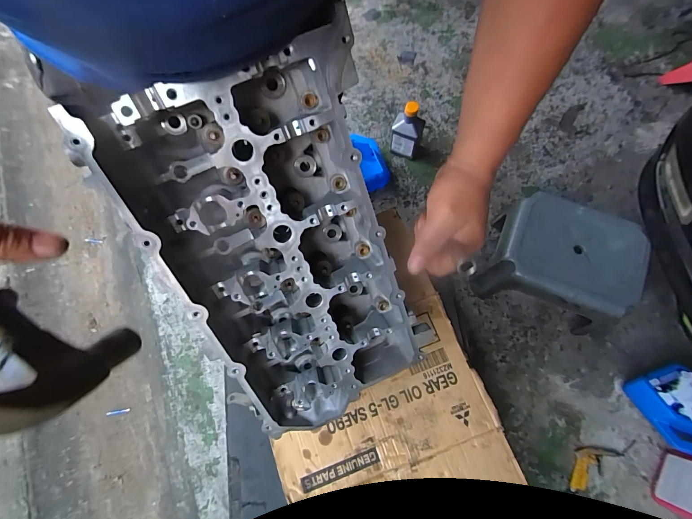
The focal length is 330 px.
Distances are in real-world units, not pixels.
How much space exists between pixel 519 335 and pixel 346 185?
844 millimetres

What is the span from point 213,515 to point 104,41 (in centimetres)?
109.4

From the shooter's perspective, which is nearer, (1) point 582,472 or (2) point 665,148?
(2) point 665,148

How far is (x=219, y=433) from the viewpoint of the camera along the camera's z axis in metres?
0.96

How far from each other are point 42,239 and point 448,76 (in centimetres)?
139.5

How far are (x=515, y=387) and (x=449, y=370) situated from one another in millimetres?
503

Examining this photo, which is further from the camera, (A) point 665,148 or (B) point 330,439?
(A) point 665,148

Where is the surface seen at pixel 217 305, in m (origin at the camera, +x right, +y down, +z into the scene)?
(-0.160, 0.057, 0.415)

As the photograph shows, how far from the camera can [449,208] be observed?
30.1 centimetres

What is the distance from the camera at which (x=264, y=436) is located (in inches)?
22.85

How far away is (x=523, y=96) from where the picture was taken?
27.9 centimetres

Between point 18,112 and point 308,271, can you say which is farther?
point 18,112

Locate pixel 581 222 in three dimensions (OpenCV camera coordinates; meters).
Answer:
(0.637, -0.101, 0.899)

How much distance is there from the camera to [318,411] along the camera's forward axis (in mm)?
509

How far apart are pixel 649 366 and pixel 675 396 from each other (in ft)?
0.28

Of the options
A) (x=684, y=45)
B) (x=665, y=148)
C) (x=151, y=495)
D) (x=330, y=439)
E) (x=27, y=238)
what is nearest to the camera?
(x=27, y=238)

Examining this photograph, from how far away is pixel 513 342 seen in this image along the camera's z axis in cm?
99.2

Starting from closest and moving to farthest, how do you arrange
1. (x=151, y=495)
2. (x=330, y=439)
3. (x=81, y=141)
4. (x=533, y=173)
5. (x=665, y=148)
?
(x=81, y=141) → (x=330, y=439) → (x=665, y=148) → (x=151, y=495) → (x=533, y=173)

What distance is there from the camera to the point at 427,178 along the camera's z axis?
1.16 meters

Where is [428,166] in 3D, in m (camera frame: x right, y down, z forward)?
(0.290, -0.327, 1.170)

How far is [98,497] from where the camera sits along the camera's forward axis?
0.96 meters

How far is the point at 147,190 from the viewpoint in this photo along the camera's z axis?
36.3cm

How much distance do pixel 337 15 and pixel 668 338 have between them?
3.966ft
